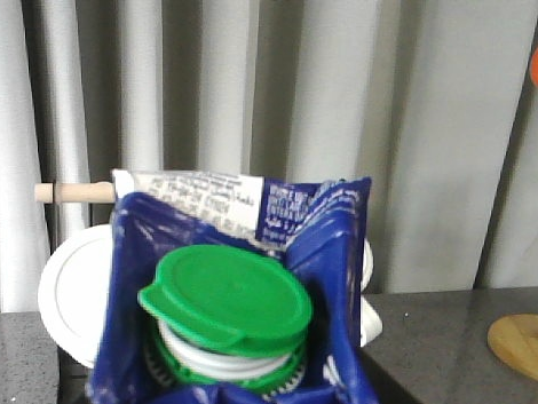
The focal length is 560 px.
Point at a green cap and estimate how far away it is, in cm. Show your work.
Position in the image: (229, 298)
Endpoints: (155, 277), (307, 325)
Size in pixels = sqrt((307 - 155)^2 + (325 - 277)^2) = 159 px
Real size ≈ 2.8 cm
Depth = focal length * real size / size in pixels = 560 * 2.8 / 159 = 9.9 cm
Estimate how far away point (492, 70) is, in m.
0.578
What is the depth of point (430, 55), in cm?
58.1
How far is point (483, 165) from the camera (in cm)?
61.9
